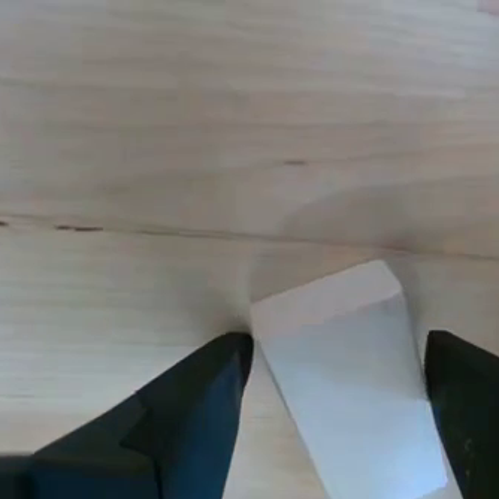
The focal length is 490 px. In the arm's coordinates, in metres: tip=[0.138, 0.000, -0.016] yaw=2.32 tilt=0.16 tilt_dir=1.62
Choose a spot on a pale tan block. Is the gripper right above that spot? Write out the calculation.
Pale tan block: at (351, 390)
Going straight down, the gripper lands at: (345, 351)
Offset right in the picture ≈ -0.001 m
Offset up in the picture ≈ -0.005 m
Picture right, in the arm's axes = (cos(yaw), sin(yaw)) = (cos(2.32), sin(2.32)) = (-0.681, 0.732)
Picture up, in the arm's axes = (-sin(yaw), cos(yaw)) = (-0.732, -0.681)
Move = offset right · picture right + offset up · picture up = -0.001 · (-0.681, 0.732) + (-0.005) · (-0.732, -0.681) = (0.004, 0.003) m
Goal = tip + move = (0.138, 0.000) + (0.004, 0.003) = (0.142, 0.003) m
Distance to move = √(0.004² + 0.003²) = 0.005 m
Lined up (within 0.02 m)? 0.005 < 0.02, so yes
